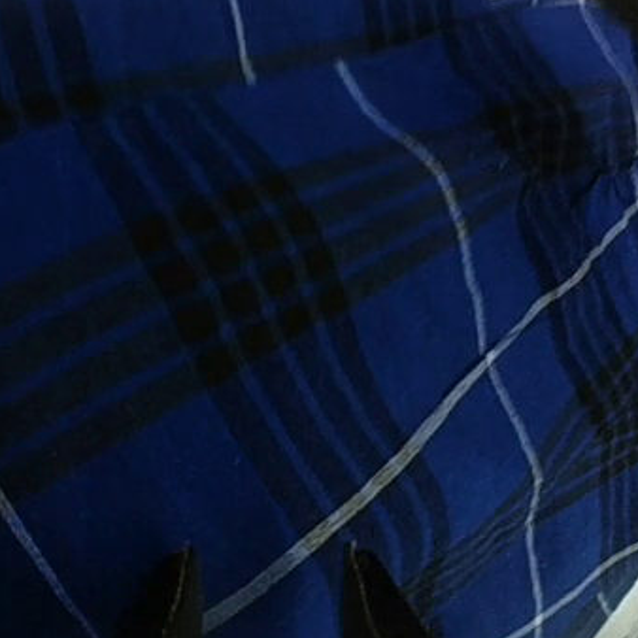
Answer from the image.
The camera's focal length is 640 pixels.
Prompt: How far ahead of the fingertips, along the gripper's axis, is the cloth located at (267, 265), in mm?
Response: The along-axis distance from the fingertips to the cloth located at (267, 265) works out to 54 millimeters.

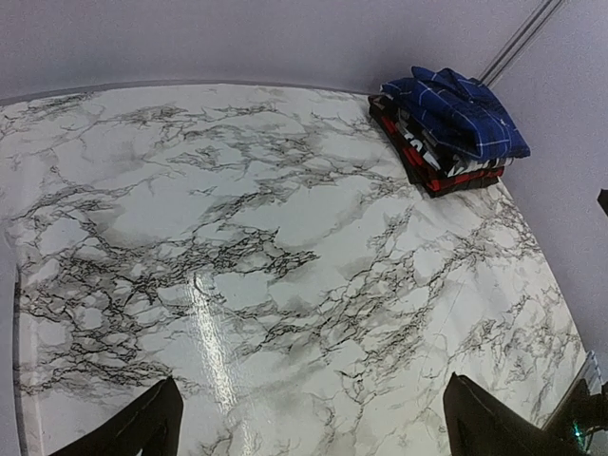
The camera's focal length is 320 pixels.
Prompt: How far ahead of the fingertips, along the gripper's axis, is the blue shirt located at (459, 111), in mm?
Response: The along-axis distance from the fingertips to the blue shirt located at (459, 111) works out to 381 millimeters.

